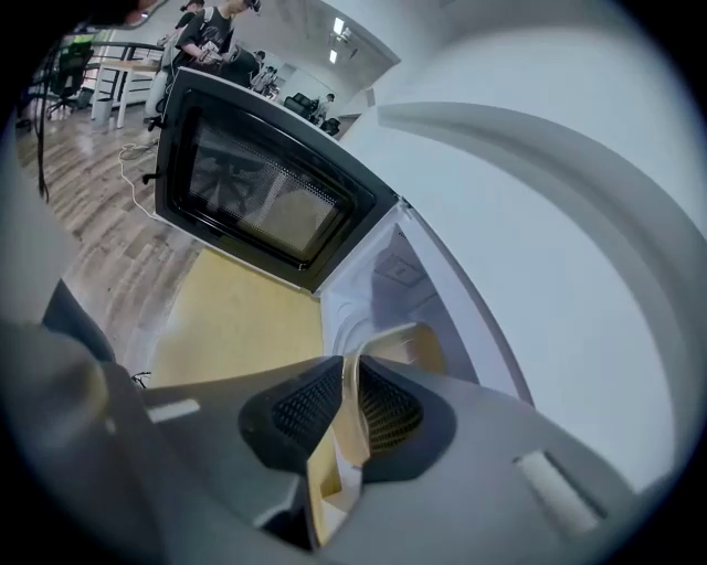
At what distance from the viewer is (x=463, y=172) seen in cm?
56.3

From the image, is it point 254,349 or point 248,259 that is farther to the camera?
point 248,259

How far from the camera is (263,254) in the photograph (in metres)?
0.270

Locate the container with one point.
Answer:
[387, 340]

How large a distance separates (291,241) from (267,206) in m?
0.067

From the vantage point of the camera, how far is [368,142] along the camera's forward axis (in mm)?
1512

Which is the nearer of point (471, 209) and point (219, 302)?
point (219, 302)

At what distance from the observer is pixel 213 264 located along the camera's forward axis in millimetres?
239

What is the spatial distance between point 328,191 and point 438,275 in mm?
173

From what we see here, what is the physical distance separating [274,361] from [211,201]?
267 mm

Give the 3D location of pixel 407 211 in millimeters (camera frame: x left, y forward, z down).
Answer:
(-71, 208, -89)

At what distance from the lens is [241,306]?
23.6 centimetres

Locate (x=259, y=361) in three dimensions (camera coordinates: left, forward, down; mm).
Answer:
(136, 206, 119)

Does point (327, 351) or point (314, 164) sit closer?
point (314, 164)

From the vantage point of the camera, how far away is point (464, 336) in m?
0.113

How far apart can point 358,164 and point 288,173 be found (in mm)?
91

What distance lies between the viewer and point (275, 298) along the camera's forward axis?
28.6 cm

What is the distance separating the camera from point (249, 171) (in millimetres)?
181
